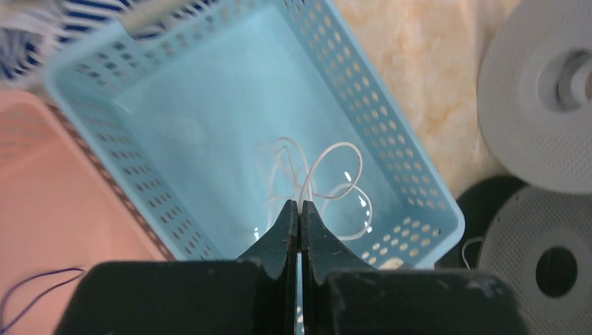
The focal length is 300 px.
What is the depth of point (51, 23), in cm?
23.9
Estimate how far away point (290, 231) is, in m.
0.100
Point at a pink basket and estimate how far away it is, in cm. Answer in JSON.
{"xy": [68, 225], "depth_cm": 27.3}
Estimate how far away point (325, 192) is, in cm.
32.6
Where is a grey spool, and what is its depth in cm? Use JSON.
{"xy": [535, 77], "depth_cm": 30.3}
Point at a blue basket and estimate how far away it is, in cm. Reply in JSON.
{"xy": [257, 73], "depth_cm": 30.9}
